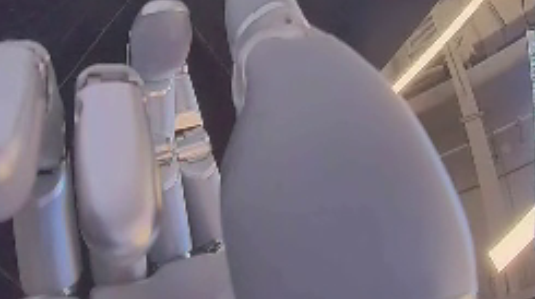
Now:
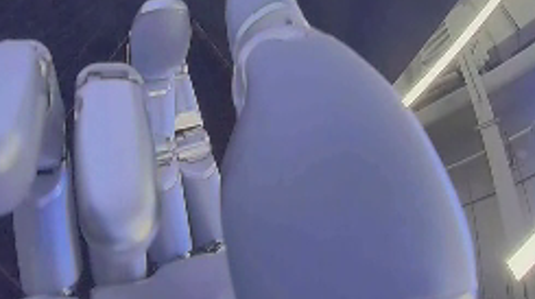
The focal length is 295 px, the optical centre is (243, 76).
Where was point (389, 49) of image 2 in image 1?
[374, 40]
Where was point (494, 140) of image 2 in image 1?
[478, 134]
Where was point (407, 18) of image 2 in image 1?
[392, 10]
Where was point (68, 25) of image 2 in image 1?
[51, 9]
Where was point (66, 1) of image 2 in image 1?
out of view
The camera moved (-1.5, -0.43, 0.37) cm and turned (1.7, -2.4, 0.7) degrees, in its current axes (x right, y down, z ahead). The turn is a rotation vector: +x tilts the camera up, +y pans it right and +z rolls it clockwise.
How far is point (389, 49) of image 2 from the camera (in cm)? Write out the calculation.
Same point in image 1: (374, 40)
Lens distortion: too large to triangulate
Depth by eye ≈ 126.6 cm
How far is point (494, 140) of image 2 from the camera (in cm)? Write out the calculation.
Same point in image 1: (478, 134)
Lens distortion: too large to triangulate
Depth by eye ≈ 181.5 cm
